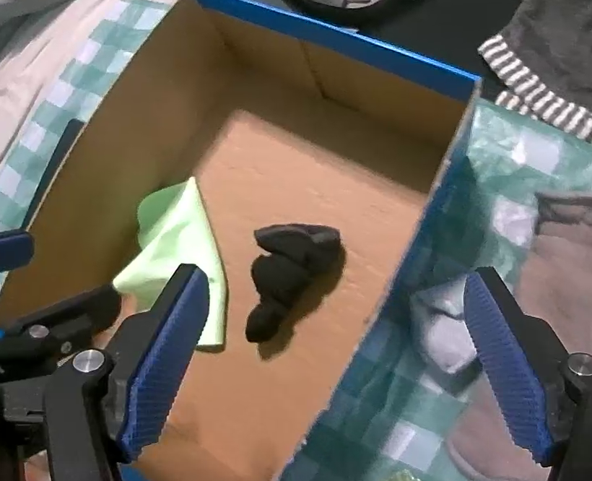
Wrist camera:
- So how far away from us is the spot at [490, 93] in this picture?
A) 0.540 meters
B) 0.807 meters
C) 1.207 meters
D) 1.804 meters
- A
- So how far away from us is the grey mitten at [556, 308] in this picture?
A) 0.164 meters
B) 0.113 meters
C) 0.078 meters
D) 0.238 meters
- D
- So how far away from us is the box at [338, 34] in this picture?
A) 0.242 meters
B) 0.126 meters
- A
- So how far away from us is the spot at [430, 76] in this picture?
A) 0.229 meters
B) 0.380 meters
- A
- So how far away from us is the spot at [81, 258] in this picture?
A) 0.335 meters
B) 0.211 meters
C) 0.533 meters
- A
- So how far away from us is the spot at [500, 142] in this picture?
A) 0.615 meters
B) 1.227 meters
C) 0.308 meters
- C
